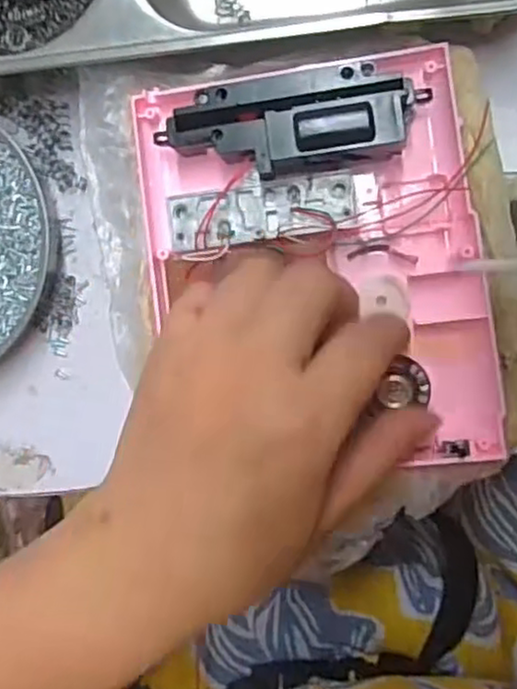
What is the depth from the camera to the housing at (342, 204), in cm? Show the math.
Edges: (414, 46), (414, 467)
True size across the line of sight ≈ 17.1 cm
Apparent size = 467 − 46 = 421 px
Focal length ≈ 680 px
Distance from the camera = focal length × true size / apparent size = 680 × 17.1 / 421 = 27.6 cm
